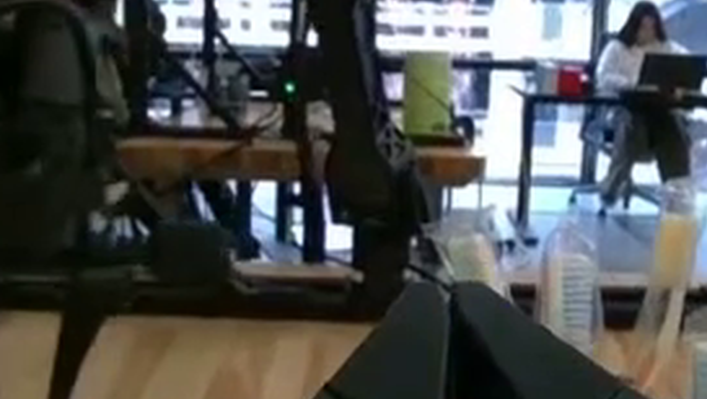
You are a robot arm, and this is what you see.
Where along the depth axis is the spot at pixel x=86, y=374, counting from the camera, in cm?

Roughly 64.0 cm.

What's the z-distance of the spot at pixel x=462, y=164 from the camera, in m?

Around 1.689 m.

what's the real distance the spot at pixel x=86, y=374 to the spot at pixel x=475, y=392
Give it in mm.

That's roughly 601 mm.

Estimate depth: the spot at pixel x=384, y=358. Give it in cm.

Approximately 8.2 cm.

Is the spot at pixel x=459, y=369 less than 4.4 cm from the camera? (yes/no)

No.

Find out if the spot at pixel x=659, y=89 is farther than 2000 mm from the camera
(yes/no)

Yes.

